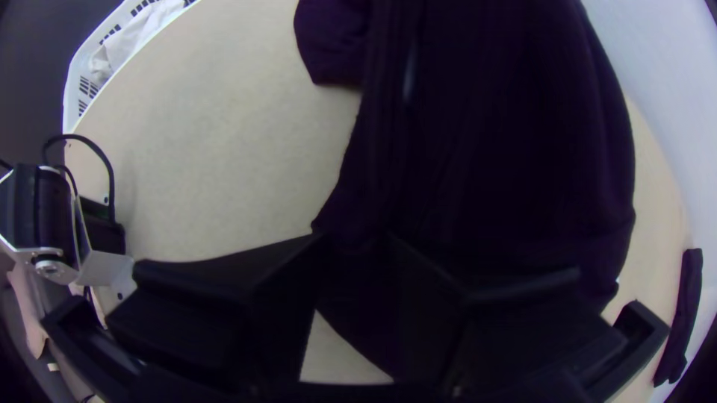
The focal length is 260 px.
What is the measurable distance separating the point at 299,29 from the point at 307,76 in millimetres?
66

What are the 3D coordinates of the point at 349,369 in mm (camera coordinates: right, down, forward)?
(-7, 145, 146)

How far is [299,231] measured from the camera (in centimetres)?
17.9

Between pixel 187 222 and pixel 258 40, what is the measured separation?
0.201m

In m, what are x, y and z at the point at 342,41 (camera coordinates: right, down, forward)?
(-0.015, -0.119, 0.215)

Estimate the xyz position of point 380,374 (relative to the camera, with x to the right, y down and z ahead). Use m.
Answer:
(0.015, 0.148, 0.143)

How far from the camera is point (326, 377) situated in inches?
5.63

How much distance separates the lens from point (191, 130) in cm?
20.6

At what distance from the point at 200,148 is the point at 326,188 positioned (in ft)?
0.406

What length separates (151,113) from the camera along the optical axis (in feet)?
0.705

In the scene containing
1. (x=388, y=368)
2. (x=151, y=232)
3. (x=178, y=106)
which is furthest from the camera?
(x=178, y=106)

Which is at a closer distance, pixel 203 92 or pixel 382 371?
pixel 382 371

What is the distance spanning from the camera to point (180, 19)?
0.893 ft

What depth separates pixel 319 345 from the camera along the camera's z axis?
5.99 inches

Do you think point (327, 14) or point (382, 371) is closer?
point (382, 371)

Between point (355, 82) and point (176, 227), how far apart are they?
205 millimetres

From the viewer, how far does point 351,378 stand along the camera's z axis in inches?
5.63

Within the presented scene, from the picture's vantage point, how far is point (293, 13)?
0.256m

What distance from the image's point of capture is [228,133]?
0.205 m

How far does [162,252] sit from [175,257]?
0.018 metres

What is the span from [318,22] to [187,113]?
0.162m

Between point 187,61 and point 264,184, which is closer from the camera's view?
point 264,184

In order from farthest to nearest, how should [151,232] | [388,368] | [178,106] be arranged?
1. [178,106]
2. [151,232]
3. [388,368]
